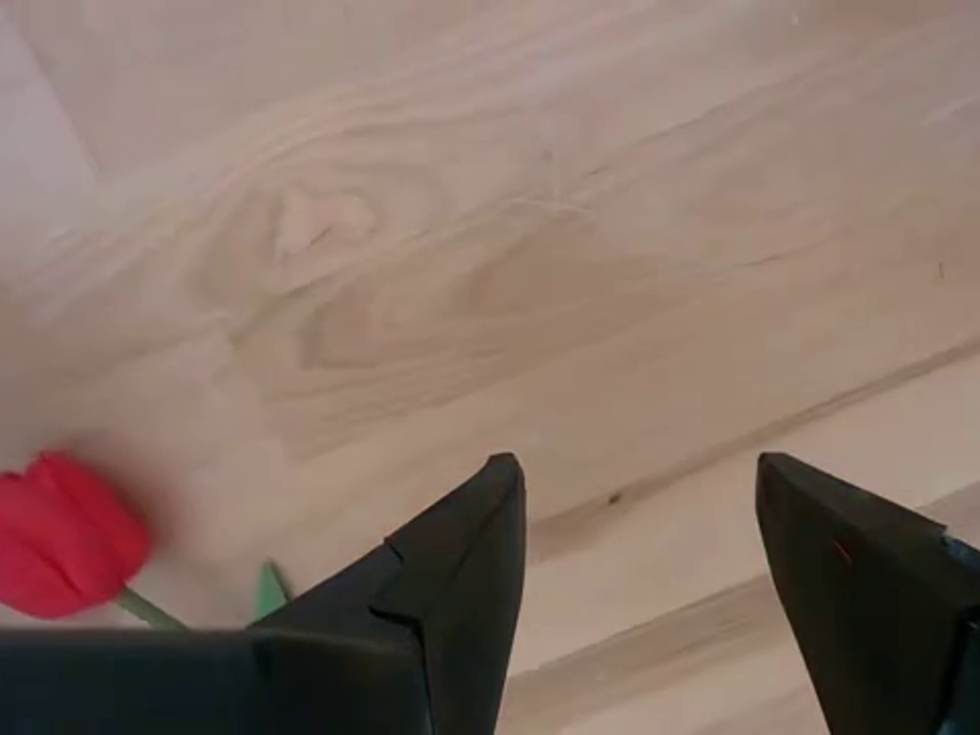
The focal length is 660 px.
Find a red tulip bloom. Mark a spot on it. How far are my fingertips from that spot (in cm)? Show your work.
Where the fingertips would meet: pixel (638, 489), depth ≈ 11.0 cm
Red tulip bloom: pixel (52, 537), depth ≈ 17.6 cm
Ahead = object depth - fingertip depth = 17.6 - 11.0 = 6.6 cm
Right of the fingertips ≈ -15.1 cm
Down from the fingertips ≈ 2.5 cm
Total distance = √(ahead² + right² + down²) = √(6.6² + (-15.1)² + 2.5²) = 16.7 cm
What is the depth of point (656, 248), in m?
0.193
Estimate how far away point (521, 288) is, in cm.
19.3
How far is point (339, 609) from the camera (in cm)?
6.0
